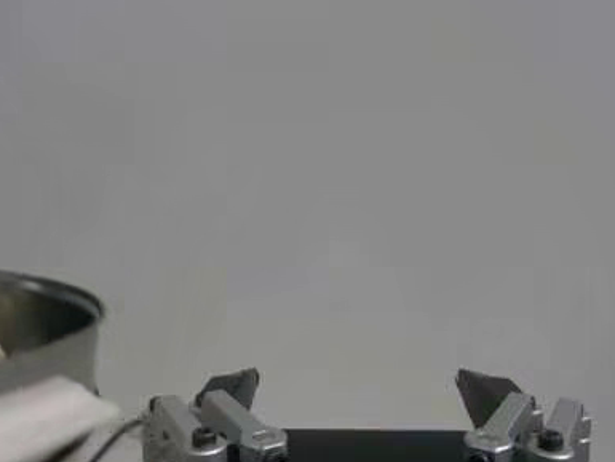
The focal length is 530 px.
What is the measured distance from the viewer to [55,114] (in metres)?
0.696

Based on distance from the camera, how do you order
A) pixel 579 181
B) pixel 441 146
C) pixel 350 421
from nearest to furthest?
pixel 579 181
pixel 441 146
pixel 350 421

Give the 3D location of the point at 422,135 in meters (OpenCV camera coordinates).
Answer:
(0.109, -0.089, 0.497)

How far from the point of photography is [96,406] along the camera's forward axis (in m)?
0.277

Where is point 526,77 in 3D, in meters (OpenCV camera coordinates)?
(0.192, -0.134, 0.460)

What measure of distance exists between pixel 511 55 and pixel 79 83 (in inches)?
20.06

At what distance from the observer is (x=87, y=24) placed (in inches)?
26.40

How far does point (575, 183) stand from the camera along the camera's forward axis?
1.460ft

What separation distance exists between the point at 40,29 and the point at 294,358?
0.529 metres

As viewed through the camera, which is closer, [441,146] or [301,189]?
[441,146]

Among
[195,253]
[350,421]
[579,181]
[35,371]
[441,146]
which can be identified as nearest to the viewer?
[35,371]

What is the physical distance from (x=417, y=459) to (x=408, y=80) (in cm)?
41.3

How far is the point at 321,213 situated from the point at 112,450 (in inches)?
14.41

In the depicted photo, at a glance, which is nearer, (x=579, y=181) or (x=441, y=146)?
(x=579, y=181)

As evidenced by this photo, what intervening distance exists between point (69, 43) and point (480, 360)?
610 mm

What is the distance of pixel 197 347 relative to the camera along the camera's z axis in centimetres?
60.7

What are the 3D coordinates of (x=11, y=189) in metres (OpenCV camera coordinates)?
(-0.394, -0.055, 0.731)

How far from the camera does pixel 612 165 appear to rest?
434mm

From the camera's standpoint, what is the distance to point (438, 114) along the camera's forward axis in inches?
19.32

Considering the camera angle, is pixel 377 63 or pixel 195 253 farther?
pixel 195 253

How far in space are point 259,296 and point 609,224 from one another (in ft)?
1.132

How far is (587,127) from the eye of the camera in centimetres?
44.1

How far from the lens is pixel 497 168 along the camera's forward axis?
471 millimetres
